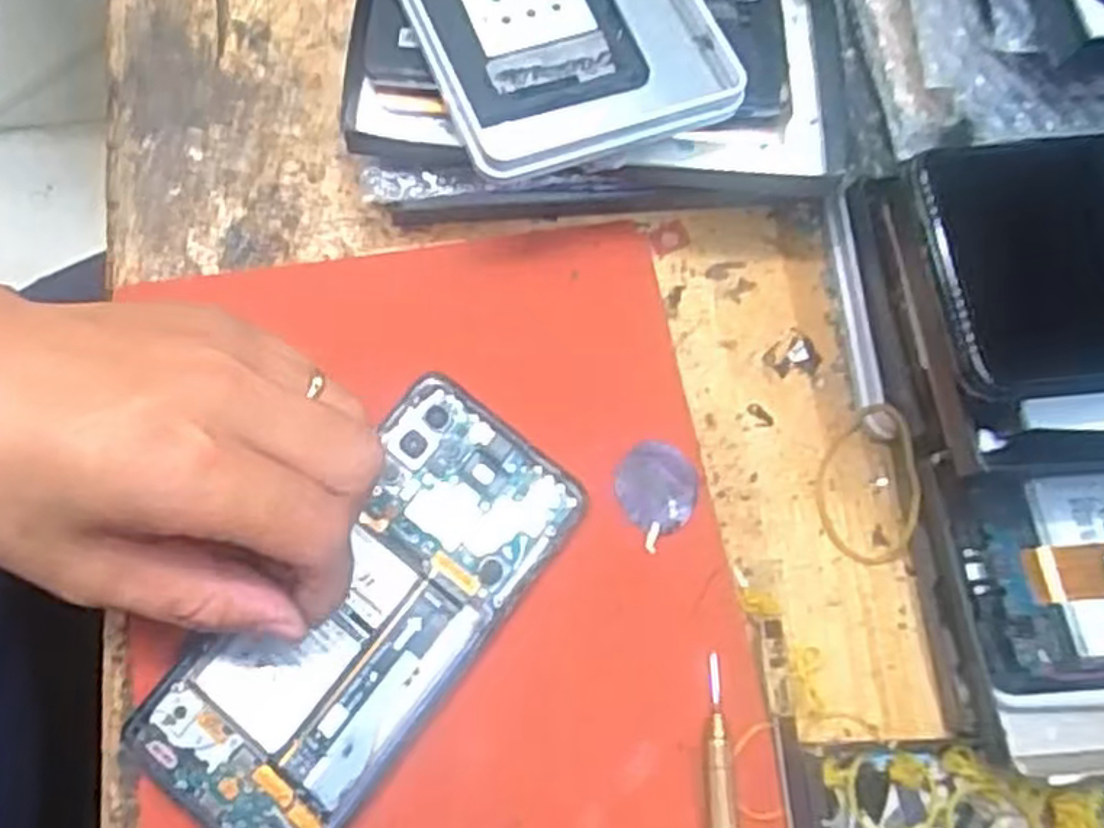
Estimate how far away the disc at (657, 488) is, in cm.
32.8
